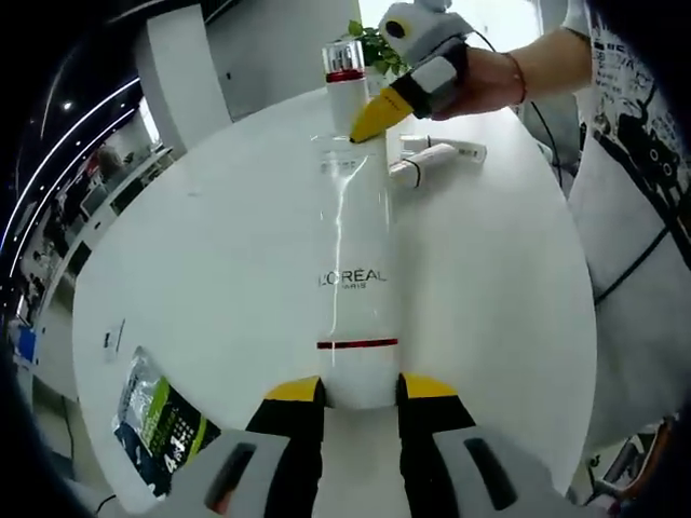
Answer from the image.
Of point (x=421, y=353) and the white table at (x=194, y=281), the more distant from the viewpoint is the white table at (x=194, y=281).
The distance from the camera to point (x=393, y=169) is 22.1 centimeters.
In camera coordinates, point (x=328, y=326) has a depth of 11.0 centimeters.
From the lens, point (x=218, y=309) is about 16.7 centimeters away.
